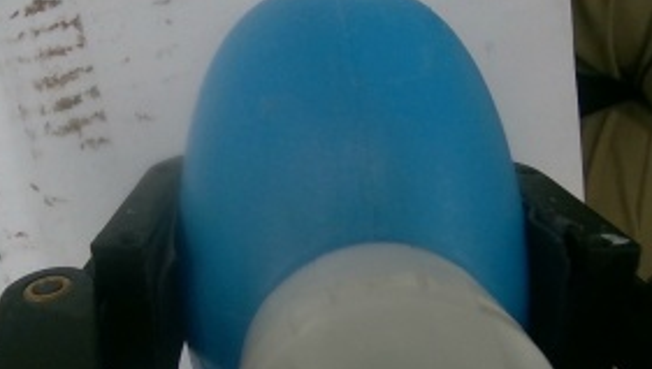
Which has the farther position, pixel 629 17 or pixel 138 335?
pixel 629 17

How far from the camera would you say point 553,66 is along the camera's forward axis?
24.3 cm

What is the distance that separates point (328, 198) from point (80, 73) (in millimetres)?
193

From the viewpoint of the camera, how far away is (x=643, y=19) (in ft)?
1.252

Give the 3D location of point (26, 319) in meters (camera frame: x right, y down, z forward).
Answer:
(-0.038, 0.017, 0.062)

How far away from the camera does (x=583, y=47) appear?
40.9 cm

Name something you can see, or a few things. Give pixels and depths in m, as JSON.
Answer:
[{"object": "blue bottle", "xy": [344, 165], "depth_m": 0.080}]

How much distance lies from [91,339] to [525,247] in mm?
71

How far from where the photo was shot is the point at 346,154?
0.265 feet

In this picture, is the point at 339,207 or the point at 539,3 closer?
the point at 339,207

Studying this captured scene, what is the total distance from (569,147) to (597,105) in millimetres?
248

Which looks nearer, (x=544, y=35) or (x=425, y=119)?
(x=425, y=119)

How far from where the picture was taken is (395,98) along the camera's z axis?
0.086 meters

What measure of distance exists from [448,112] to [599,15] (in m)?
0.358

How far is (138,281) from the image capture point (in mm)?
73

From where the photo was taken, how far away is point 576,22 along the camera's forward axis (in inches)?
15.12

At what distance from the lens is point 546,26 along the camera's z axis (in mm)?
239

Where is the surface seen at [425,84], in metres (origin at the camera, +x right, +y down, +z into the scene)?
(0.017, -0.018, 0.089)
